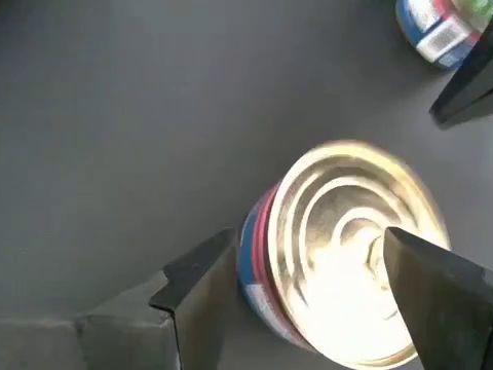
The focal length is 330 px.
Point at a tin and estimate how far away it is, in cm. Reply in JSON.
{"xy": [348, 193], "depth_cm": 13.0}
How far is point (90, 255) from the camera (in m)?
0.12
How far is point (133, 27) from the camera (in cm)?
15.8
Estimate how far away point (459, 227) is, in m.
0.22
